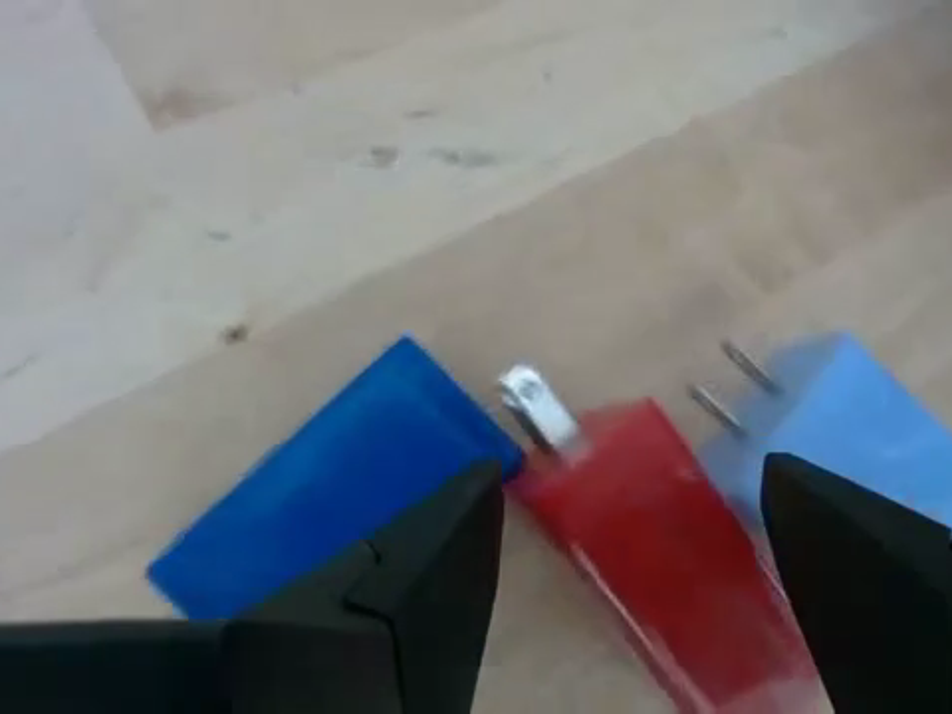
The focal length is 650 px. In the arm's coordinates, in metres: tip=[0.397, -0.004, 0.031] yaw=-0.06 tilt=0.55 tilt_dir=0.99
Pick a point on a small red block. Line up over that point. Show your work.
Small red block: pixel (647, 520)
Where the gripper would land: (629, 475)
Gap right in the picture ≈ 0.003 m
Gap up in the picture ≈ -0.007 m
Picture right, in the arm's axes = (cos(yaw), sin(yaw)) = (cos(-0.06), sin(-0.06)) = (0.998, -0.060)
Picture up, in the arm's axes = (-sin(yaw), cos(yaw)) = (0.060, 0.998)
Move = gap right × picture right + gap up × picture up = 0.003 × (0.998, -0.060) + (-0.007) × (0.060, 0.998) = (0.003, -0.007) m
New position = tip + move = (0.397, -0.004) + (0.003, -0.007) = (0.400, -0.011) m
Length of the move = √(0.003² + (-0.007)²) = 0.008 m
Lined up already (within 0.02 m)? 0.008 < 0.02, so yes
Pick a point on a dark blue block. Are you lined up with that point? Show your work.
Dark blue block: pixel (318, 494)
Where the gripper would land: (629, 475)
Gap right in the picture ≈ -0.051 m
Gap up in the picture ≈ -0.003 m
Picture right, in the arm's axes = (cos(yaw), sin(yaw)) = (cos(-0.06), sin(-0.06)) = (0.998, -0.060)
Picture up, in the arm's axes = (-sin(yaw), cos(yaw)) = (0.060, 0.998)
Move = gap right × picture right + gap up × picture up = -0.051 × (0.998, -0.060) + (-0.003) × (0.060, 0.998) = (-0.051, 0.000) m
New position = tip + move = (0.397, -0.004) + (-0.051, 0.000) = (0.346, -0.004) m
Length of the move = √((-0.051)² + 0.000²) = 0.051 m
Lined up (within 0.02 m)? 0.051 ≥ 0.02, so no
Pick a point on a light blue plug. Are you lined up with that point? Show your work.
Light blue plug: pixel (863, 429)
Where the gripper would land: (629, 475)
Gap right in the picture ≈ 0.053 m
Gap up in the picture ≈ 0.009 m
Picture right, in the arm's axes = (cos(yaw), sin(yaw)) = (cos(-0.06), sin(-0.06)) = (0.998, -0.060)
Picture up, in the arm's axes = (-sin(yaw), cos(yaw)) = (0.060, 0.998)
Move = gap right × picture right + gap up × picture up = 0.053 × (0.998, -0.060) + 0.009 × (0.060, 0.998) = (0.053, 0.006) m
New position = tip + move = (0.397, -0.004) + (0.053, 0.006) = (0.450, 0.002) m
Length of the move = √(0.053² + 0.006²) = 0.053 m
Lined up (within 0.02 m)? 0.053 ≥ 0.02, so no
